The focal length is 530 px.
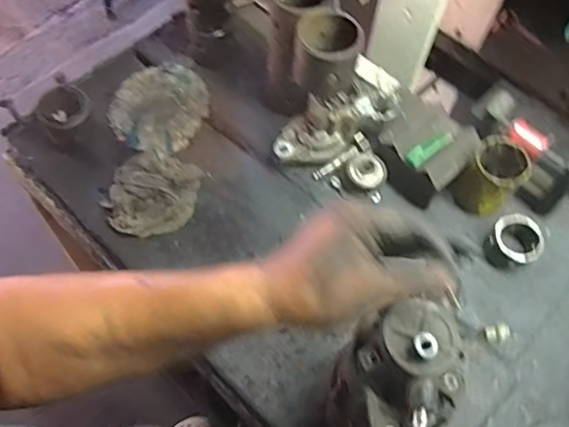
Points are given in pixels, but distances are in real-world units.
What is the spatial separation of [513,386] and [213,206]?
53.1cm

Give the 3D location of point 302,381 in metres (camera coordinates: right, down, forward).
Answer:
(0.026, 0.235, 0.744)

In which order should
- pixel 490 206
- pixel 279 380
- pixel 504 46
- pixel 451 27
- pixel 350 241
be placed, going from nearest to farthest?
pixel 350 241
pixel 279 380
pixel 490 206
pixel 451 27
pixel 504 46

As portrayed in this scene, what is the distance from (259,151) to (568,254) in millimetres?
525

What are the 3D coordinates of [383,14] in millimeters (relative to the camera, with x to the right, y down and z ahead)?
(202, -405, 1078)

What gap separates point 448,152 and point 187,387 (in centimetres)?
93.9

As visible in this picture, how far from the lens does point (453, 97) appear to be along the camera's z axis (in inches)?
60.05

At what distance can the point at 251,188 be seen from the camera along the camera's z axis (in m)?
0.90

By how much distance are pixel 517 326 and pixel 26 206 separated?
1.83 m

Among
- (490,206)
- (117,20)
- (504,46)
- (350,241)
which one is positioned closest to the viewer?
(350,241)

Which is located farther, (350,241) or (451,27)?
(451,27)

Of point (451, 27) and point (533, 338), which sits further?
point (451, 27)

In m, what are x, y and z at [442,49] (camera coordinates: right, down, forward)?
(0.415, -0.434, 1.399)

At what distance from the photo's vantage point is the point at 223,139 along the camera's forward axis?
94.7cm

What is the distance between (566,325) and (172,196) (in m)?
0.64

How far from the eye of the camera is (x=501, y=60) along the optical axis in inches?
59.81

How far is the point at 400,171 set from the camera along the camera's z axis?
82.0 cm

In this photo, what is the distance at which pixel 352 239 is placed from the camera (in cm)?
36.4

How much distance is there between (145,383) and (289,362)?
739 millimetres

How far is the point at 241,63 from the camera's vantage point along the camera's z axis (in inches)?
39.82

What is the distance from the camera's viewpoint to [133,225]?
828mm

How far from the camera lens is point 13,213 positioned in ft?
6.67

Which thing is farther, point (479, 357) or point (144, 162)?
point (144, 162)
